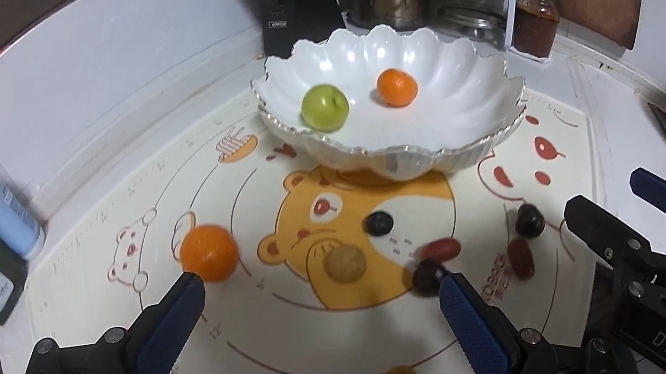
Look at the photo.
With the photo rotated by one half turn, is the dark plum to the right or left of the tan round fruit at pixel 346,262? left
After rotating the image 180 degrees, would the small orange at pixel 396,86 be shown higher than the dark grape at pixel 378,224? no
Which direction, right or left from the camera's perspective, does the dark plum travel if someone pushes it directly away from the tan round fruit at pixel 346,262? right
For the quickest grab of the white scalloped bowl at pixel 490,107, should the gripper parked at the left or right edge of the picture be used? right
